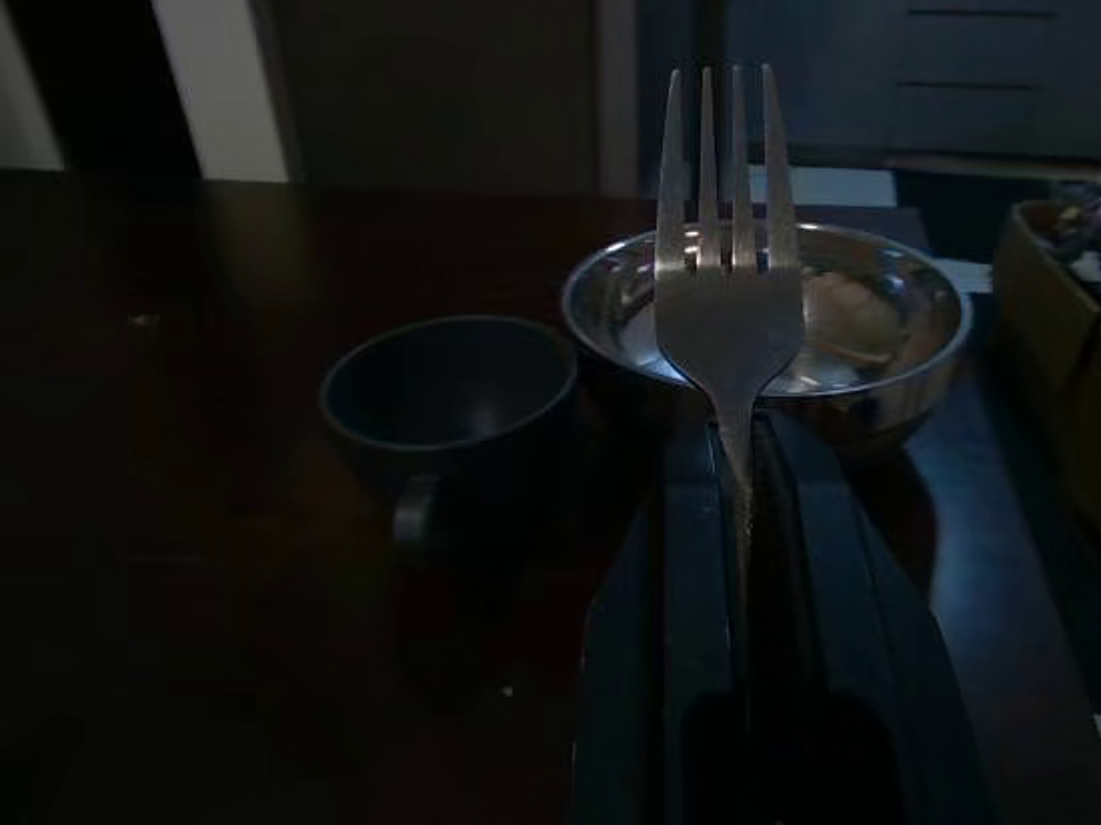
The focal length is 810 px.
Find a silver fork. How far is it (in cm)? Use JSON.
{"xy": [731, 325], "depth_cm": 12.4}
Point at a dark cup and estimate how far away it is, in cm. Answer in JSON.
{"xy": [447, 413], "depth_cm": 35.1}
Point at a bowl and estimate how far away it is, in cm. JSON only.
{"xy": [887, 319], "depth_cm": 37.4}
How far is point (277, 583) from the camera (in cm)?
29.2
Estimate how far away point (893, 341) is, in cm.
36.8
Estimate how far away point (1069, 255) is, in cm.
132.0
